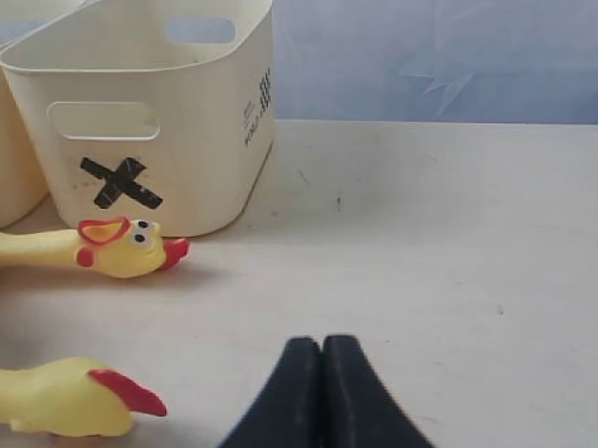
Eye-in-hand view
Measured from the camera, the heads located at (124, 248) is 43 cm away.
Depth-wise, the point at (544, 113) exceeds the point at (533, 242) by 29 cm.
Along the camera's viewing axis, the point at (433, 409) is 34 cm out.
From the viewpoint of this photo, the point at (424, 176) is 57 cm away.
